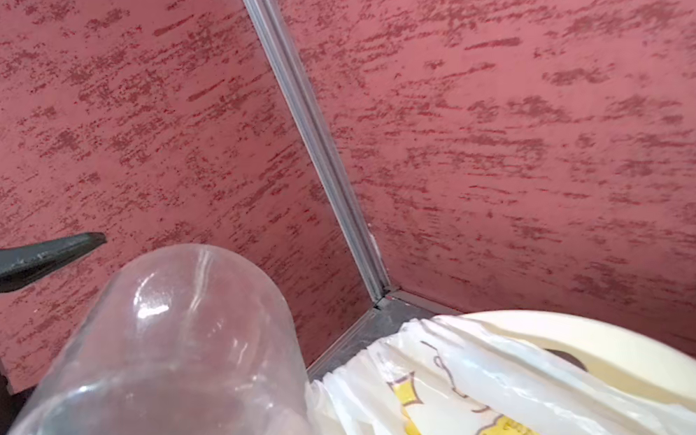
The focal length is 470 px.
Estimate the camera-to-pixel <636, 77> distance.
roughly 16.1 inches
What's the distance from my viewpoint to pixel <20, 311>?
roughly 22.5 inches
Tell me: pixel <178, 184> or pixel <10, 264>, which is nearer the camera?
pixel <10, 264>
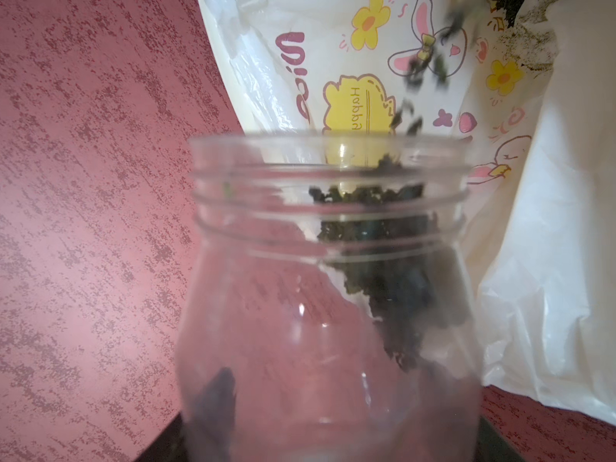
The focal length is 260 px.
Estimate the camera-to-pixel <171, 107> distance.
roughly 15.8 inches
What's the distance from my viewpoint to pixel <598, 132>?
roughly 4.2 inches
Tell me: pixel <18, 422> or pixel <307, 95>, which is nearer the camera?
pixel <307, 95>
